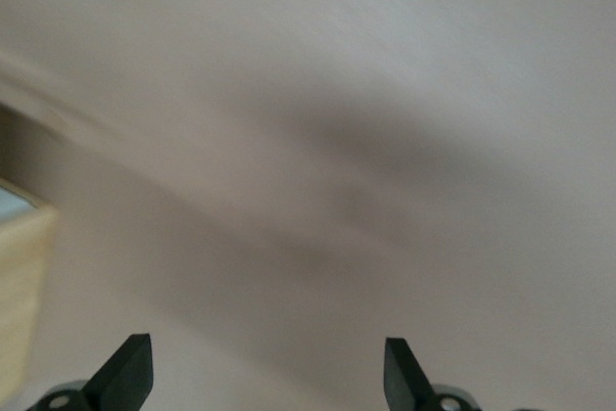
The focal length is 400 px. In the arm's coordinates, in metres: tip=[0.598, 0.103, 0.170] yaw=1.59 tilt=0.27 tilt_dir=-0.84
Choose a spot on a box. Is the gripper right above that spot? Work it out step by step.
Box: pixel (4, 281)
Spot straight below the gripper: (324, 216)
Offset right in the picture ≈ -0.285 m
Offset up in the picture ≈ -0.065 m
Picture right, in the arm's axes = (cos(yaw), sin(yaw)) = (cos(1.59), sin(1.59)) = (-0.019, 1.000)
Picture up, in the arm's axes = (-sin(yaw), cos(yaw)) = (-1.000, -0.019)
Move = offset right × picture right + offset up × picture up = -0.285 × (-0.019, 1.000) + (-0.065) × (-1.000, -0.019) = (0.070, -0.284) m
Goal = tip + move = (0.598, 0.103) + (0.070, -0.284) = (0.668, -0.181) m
Length of the move = √(0.070² + (-0.284)²) = 0.292 m
Lined up (within 0.02 m)? 0.292 ≥ 0.02, so no
